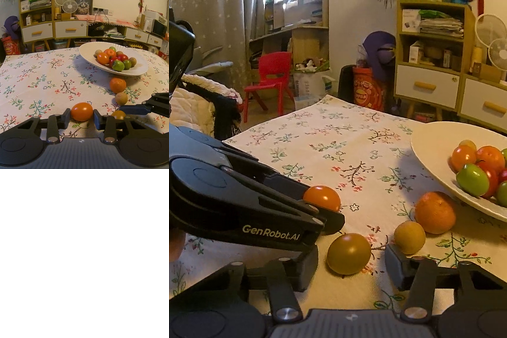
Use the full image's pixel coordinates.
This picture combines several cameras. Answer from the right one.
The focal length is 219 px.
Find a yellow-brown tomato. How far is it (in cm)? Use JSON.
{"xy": [349, 253], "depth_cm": 14.3}
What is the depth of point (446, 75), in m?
0.91
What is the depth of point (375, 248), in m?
0.17
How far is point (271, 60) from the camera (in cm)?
136.6
